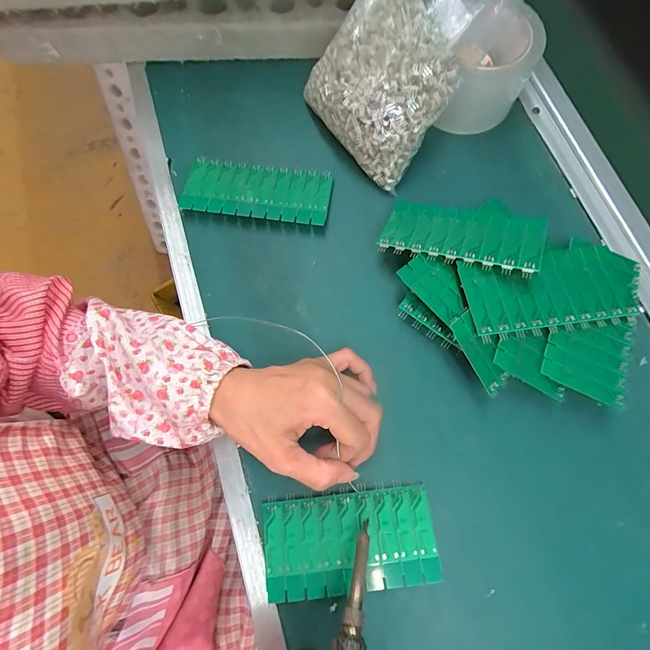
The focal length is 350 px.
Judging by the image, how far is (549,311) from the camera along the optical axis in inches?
10.56

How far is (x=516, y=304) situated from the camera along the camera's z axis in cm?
26.8

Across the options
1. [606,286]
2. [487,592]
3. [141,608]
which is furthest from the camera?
[141,608]

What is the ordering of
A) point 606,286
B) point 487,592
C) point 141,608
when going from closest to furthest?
point 487,592 → point 606,286 → point 141,608

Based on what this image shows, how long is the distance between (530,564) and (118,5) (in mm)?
599

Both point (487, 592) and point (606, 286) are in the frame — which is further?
point (606, 286)

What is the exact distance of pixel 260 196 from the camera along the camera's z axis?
32.9 cm

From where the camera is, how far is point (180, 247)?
12.84 inches

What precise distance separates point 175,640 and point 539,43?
655 mm

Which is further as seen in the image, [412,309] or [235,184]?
[235,184]

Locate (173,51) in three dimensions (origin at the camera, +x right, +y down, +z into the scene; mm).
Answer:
(-166, -301, 382)

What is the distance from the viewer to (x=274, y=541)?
0.26 metres

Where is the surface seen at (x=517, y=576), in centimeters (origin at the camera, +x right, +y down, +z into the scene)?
(14.2, 18.6, 25.7)

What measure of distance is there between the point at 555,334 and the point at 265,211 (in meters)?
0.27

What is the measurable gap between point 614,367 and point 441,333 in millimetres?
131

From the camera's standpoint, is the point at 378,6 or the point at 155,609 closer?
the point at 378,6

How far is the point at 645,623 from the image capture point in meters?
0.24

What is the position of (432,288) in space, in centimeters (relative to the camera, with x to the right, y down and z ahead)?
(8.6, -2.9, 27.7)

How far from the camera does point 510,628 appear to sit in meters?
0.25

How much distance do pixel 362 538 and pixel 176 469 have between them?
9.19 inches

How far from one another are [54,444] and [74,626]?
0.372 feet

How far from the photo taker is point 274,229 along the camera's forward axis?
0.33 metres

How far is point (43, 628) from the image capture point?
0.610 feet
